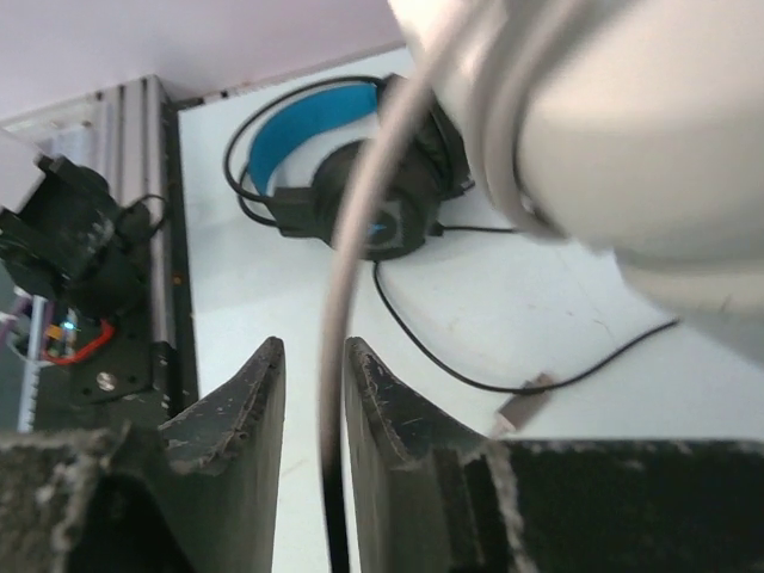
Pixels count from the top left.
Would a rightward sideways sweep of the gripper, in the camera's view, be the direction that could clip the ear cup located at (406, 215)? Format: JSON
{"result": "yes"}

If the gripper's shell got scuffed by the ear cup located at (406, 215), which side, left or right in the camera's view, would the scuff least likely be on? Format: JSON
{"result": "left"}

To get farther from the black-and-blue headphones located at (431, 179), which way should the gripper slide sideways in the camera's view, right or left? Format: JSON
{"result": "left"}

